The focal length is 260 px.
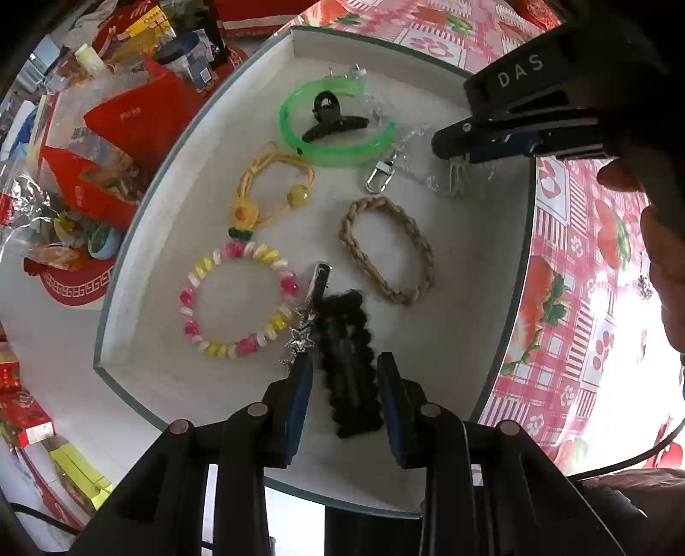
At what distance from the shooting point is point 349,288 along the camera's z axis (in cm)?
14.2

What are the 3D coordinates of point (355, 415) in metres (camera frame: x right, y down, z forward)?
(0.005, 0.064, 0.128)

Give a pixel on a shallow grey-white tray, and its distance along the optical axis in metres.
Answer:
(141,222), 0.116 metres

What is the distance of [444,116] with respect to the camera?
0.159 m

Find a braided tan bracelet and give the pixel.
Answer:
(388, 252)

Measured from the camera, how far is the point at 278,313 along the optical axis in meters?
0.134

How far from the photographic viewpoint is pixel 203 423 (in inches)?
4.97

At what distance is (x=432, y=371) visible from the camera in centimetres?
14.1

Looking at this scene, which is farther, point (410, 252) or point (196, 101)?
point (196, 101)

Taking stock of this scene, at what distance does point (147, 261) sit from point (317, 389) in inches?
5.20

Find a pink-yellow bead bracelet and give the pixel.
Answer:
(238,299)

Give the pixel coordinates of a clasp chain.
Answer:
(381, 175)

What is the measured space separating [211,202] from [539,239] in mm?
233

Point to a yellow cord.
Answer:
(274, 188)

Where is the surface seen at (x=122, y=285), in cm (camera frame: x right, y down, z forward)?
(-13.3, -0.4, 11.6)

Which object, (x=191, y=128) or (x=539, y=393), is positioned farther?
(x=539, y=393)

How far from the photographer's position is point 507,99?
6.8cm

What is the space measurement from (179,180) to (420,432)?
0.181 m

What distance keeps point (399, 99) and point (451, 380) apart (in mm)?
199

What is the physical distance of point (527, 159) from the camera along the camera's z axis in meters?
0.134

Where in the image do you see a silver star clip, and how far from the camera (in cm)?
(306, 321), 13.5 cm

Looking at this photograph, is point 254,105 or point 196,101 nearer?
point 254,105

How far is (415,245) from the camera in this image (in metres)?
0.147
